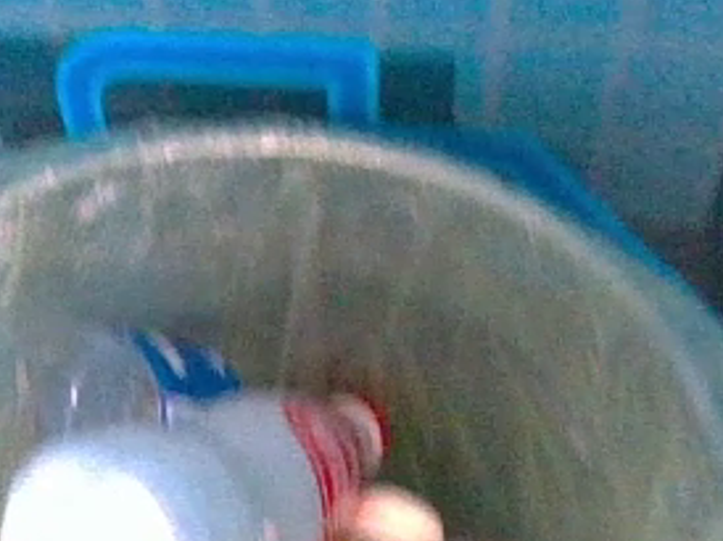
Operator: How far from the camera would you say the spot at pixel x=215, y=383 is?
Robot: roughly 34 centimeters
Operator: The spot at pixel x=542, y=27: more than 19 centimeters from the lens or not?
Robot: yes
Operator: Please report the distance between the lens and the spot at pixel x=304, y=217.
Robot: roughly 35 centimeters
Operator: How far is the spot at pixel x=476, y=175 from where the picture was taken?
Robot: roughly 32 centimeters
Operator: How far away from the viewer does the spot at pixel x=415, y=436 sit?
Robot: roughly 40 centimeters
Operator: Let me know the depth of the spot at pixel x=93, y=492.
Robot: roughly 22 centimeters
Operator: How far away does the spot at pixel x=220, y=54 sit from the point where this was shot?
Robot: roughly 36 centimeters
Operator: How far is the spot at pixel x=415, y=436 to the spot at pixel x=304, y=217?
Robot: roughly 11 centimeters
